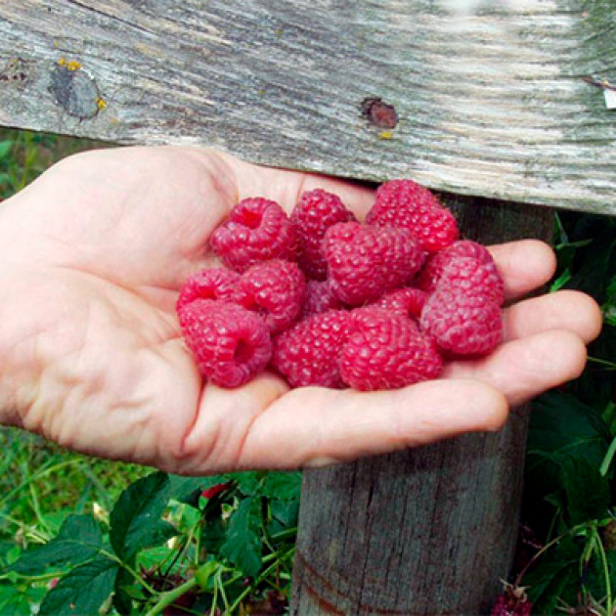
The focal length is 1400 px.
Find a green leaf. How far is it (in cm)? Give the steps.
Pixel: (64, 547)
Edges: (13, 570), (100, 528)
Span in pixels = sqrt((100 - 13)**2 + (570 - 528)**2) = 97 px
Physical span ~ 2.8 cm
Depth = focal length * physical span / span in pixels = 1400 * 2.8 / 97 = 40.4 cm
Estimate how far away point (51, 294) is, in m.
0.338
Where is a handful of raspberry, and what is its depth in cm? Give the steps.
Pixel: (341, 294)
Edges: (177, 306), (500, 283)
Span in pixels = sqrt((500 - 177)**2 + (306 - 283)**2) = 324 px
Physical span ~ 8.5 cm
Depth = focal length * physical span / span in pixels = 1400 * 8.5 / 324 = 36.7 cm
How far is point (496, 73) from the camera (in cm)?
37.0
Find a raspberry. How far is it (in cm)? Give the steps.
Pixel: (386, 352)
Edges: (344, 345), (442, 361)
Span in pixels = sqrt((442 - 344)**2 + (361 - 345)**2) = 99 px
Physical span ~ 2.4 cm
Depth = focal length * physical span / span in pixels = 1400 * 2.4 / 99 = 33.9 cm
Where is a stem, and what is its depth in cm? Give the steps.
Pixel: (546, 550)
Edges: (514, 583), (585, 523)
Span in pixels = sqrt((585 - 514)**2 + (583 - 523)**2) = 93 px
Physical span ~ 2.6 cm
Depth = focal length * physical span / span in pixels = 1400 * 2.6 / 93 = 39.1 cm
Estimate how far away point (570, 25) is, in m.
0.360
